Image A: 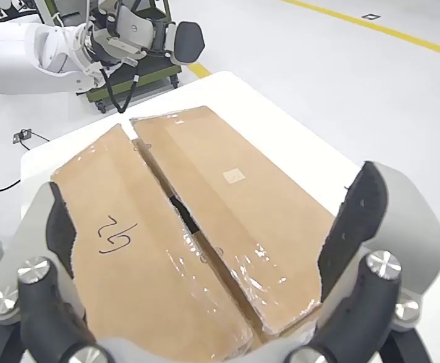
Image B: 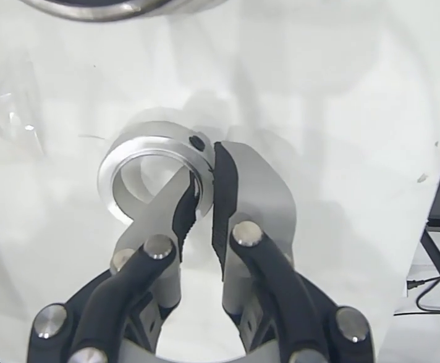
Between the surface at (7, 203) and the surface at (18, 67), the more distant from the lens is the surface at (7, 203).
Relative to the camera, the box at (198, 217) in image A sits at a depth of twenty-eight centimetres.
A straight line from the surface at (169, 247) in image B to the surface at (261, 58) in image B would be seven centimetres long.
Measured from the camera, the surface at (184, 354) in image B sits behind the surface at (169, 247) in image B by thirteen centimetres.
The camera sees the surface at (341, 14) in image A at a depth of two hundred fifty centimetres.
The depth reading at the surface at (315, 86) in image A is one hundred seventy-eight centimetres.
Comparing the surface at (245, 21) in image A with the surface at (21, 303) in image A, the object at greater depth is the surface at (245, 21) in image A.
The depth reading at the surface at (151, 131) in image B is twelve centimetres.
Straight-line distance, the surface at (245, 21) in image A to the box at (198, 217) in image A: two hundred seventy-six centimetres.
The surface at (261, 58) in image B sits ten centimetres from the camera.
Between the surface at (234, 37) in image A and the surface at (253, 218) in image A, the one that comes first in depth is the surface at (253, 218) in image A.
